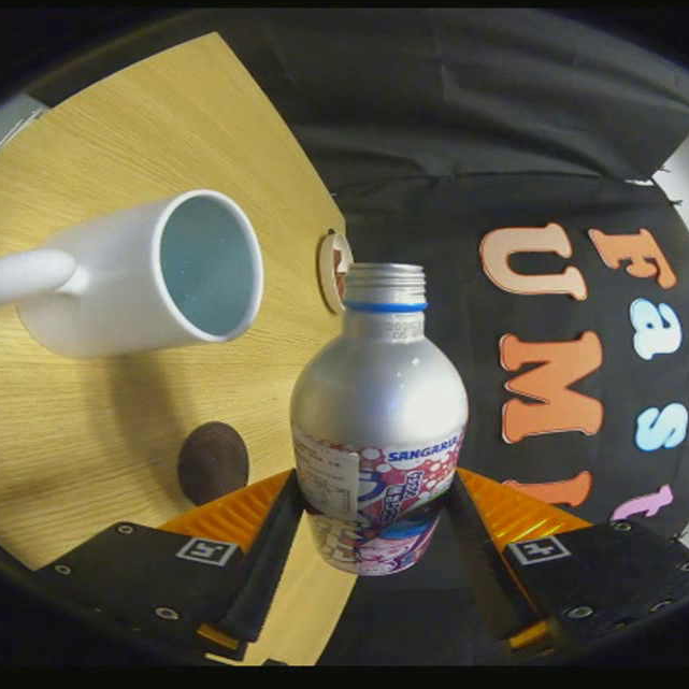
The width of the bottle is 61 mm.
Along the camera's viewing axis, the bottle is 104 mm out.
